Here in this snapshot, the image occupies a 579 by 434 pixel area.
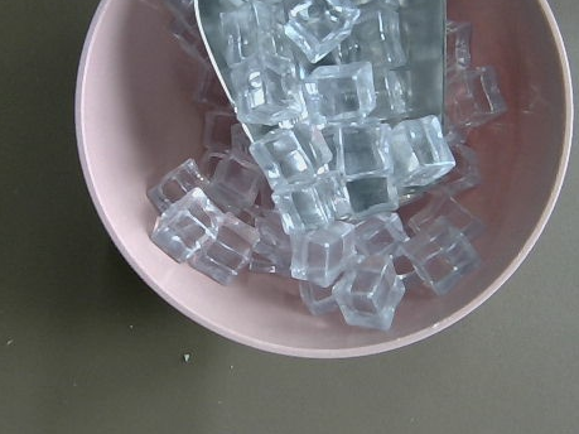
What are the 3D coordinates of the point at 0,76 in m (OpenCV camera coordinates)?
(-0.164, -0.080, 0.325)

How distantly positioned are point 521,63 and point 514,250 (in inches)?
3.30

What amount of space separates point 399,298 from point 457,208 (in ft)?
0.160

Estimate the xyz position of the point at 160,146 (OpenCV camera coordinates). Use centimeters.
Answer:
(-6.5, -3.5, 29.1)

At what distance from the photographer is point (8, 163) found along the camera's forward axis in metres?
0.326

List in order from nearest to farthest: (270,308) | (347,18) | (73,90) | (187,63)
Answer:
(347,18) → (270,308) → (187,63) → (73,90)

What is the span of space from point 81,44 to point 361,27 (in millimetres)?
175

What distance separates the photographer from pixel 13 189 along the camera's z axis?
0.326 m

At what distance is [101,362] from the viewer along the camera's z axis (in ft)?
1.074

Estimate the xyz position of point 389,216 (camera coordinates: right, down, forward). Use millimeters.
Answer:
(43, 0, 255)

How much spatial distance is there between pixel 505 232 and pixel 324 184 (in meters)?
0.080

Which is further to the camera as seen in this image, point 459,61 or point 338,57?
point 459,61

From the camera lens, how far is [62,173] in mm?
326

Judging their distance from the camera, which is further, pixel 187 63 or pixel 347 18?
pixel 187 63

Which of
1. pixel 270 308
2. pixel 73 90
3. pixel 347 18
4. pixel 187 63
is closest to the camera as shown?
pixel 347 18

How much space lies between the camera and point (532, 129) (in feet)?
0.832

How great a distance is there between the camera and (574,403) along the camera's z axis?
332 mm

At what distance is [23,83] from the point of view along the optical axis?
32.6 cm

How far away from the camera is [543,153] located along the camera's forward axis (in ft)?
0.802

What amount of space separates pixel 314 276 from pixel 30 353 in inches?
7.02

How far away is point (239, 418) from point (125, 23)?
216mm

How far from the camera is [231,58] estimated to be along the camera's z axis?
0.775 feet
